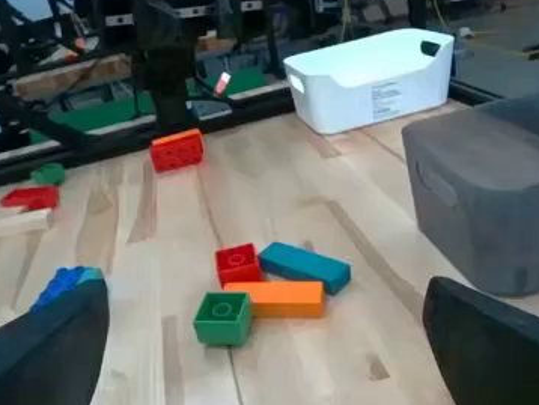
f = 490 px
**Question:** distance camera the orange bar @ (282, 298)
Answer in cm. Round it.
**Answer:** 34cm

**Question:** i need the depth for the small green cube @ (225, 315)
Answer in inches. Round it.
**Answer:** 13in

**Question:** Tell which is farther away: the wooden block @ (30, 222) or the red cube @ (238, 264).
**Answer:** The wooden block

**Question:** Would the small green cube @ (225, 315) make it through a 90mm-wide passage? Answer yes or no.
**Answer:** Yes

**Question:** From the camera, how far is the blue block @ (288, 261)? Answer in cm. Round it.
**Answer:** 38cm

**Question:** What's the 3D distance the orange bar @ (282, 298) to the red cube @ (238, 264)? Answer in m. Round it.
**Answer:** 0.05m

